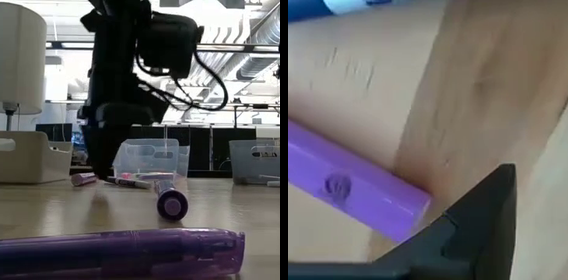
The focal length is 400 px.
Question: distance camera the spot at pixel column 383, row 217
In mm, please.
Answer: Estimated at 138 millimeters.

Question: farther from camera: the spot at pixel column 418, row 201 than the spot at pixel column 409, row 13?
Answer: Yes

Question: Report the depth value at the spot at pixel column 489, row 136. In mm, please.
Answer: About 122 millimeters.

Question: Range to the spot at pixel column 299, row 48? In mm, please.
Answer: Maybe 137 millimeters.

Question: The spot at pixel column 466, row 98: more than 300 millimeters from the lens or not?
Answer: No

Question: what depth is the spot at pixel column 397, row 32 at
In mm, please.
Answer: It's roughly 120 millimeters from the lens.

Question: Not the pixel distance, the real one: how far is the spot at pixel column 466, row 98 from the spot at pixel column 299, row 48? In mm, please.
Answer: About 56 millimeters apart.

